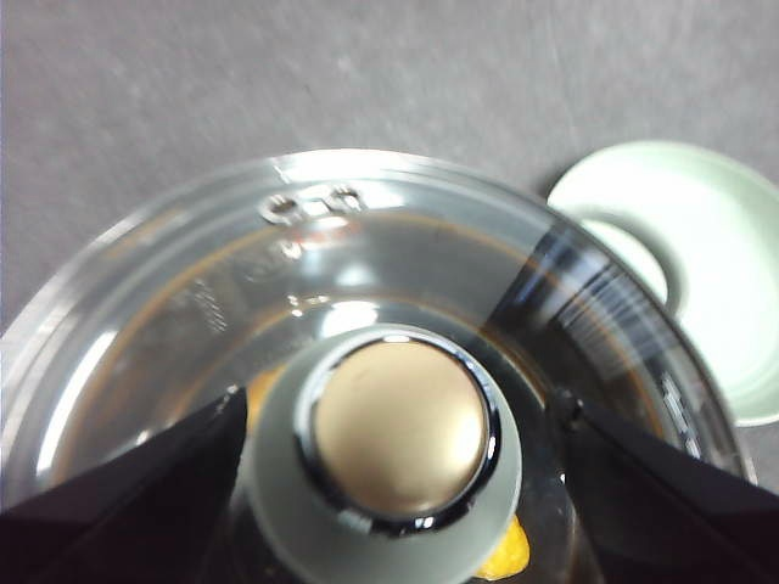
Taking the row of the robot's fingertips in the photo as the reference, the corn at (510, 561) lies below it.
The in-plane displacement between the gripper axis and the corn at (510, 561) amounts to 4.4 centimeters right and 10.4 centimeters down.
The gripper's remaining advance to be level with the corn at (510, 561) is 5.3 centimeters.
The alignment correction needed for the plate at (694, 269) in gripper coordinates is 20.0 centimeters right and 4.5 centimeters down.
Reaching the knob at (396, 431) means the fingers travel 0.0 centimeters left, 0.0 centimeters down and 1.1 centimeters back.
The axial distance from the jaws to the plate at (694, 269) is 24.3 centimeters.
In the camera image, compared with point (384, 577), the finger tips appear higher.
